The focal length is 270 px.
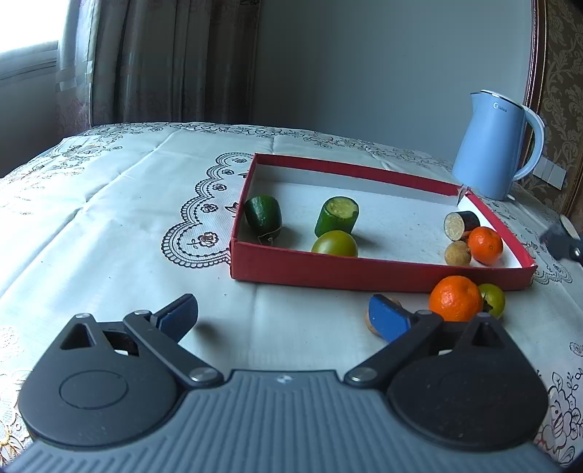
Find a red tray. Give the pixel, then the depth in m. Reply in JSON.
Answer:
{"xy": [328, 270], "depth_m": 0.181}

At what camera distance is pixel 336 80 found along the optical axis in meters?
1.073

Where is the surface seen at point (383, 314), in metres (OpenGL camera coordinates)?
(0.047, -0.040, -0.120)

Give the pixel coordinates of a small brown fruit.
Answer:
[368,324]

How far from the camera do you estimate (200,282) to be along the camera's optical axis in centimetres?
18.5

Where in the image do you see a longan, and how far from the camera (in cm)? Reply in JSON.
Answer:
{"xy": [457, 253], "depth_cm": 22.0}

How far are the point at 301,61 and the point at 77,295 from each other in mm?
1265

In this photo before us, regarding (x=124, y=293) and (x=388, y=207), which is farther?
(x=388, y=207)

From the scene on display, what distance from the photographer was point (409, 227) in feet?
0.940

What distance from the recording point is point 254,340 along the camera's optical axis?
0.151 metres

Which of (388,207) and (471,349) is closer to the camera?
(471,349)

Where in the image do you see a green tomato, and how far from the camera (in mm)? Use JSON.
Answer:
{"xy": [492, 300], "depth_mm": 162}

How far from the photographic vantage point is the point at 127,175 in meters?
0.316

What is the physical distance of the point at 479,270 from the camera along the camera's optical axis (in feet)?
0.591

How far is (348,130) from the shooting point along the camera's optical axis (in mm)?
1169

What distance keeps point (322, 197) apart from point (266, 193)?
6.5 centimetres

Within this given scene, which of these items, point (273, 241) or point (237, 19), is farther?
point (237, 19)

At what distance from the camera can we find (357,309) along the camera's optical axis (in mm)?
181

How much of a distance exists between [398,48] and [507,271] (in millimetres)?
1135

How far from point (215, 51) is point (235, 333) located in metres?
1.204

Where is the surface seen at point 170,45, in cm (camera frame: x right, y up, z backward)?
(-37.0, 60.6, -67.7)

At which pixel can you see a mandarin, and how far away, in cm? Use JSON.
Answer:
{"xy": [485, 244], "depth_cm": 23.3}

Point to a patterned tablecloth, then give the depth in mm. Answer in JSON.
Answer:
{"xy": [109, 218], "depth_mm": 230}
